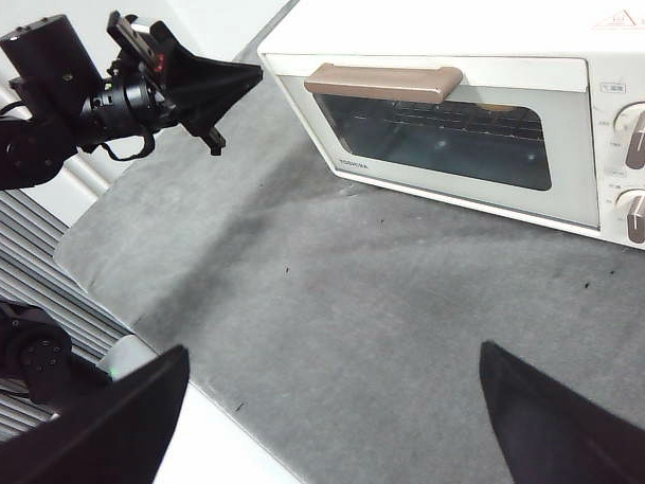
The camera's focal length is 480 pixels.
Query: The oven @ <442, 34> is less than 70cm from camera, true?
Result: Yes.
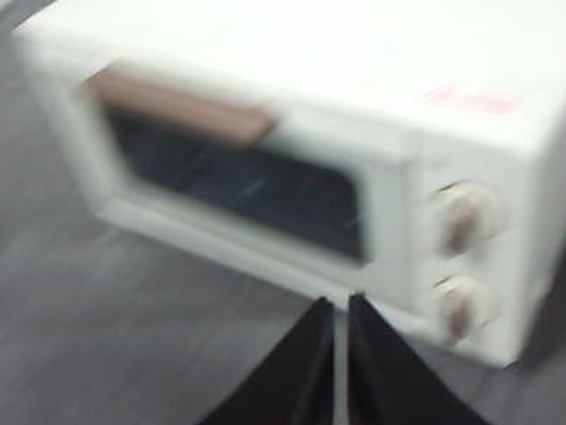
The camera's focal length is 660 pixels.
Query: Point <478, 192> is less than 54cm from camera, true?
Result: Yes.
